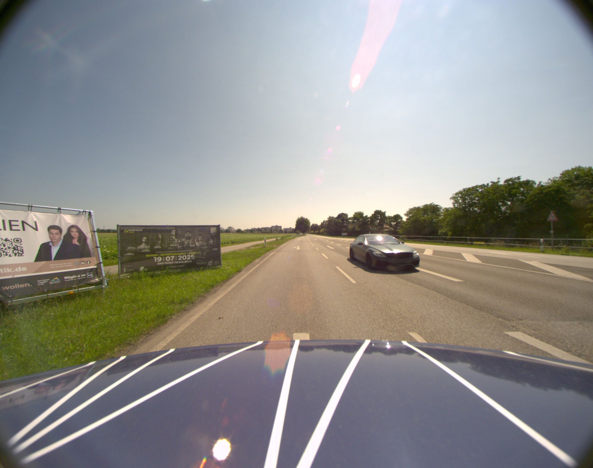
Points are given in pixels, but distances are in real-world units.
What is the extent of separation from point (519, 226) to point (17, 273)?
61791 mm

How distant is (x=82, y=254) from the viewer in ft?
17.0

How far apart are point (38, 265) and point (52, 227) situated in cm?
92

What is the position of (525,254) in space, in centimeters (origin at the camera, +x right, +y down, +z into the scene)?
(1650, 132, 1509)

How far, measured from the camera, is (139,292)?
6.12 metres

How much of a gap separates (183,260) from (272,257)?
22.1ft

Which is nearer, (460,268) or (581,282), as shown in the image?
(581,282)

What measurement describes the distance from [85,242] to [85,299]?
4.78ft

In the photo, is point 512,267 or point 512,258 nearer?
point 512,267

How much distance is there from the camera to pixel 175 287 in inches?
254

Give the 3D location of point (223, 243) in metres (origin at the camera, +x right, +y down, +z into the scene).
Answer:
(-10.15, 1.05, 28.61)

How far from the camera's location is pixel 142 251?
7.62m

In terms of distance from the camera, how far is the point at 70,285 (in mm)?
4792

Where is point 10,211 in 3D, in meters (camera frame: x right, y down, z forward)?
(-5.93, -0.51, 4.30)

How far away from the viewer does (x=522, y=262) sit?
9.87 metres

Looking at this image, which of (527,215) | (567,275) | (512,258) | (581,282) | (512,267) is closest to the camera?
(581,282)

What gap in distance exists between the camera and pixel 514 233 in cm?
4394

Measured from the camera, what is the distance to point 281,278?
7860mm

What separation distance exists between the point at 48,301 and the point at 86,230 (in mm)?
1846

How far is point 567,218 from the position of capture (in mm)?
37310

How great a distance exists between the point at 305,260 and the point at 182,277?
21.5 feet

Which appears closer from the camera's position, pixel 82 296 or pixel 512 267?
pixel 82 296

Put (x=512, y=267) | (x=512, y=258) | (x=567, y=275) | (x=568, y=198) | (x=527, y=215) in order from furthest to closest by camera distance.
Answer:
1. (x=527, y=215)
2. (x=568, y=198)
3. (x=512, y=258)
4. (x=512, y=267)
5. (x=567, y=275)
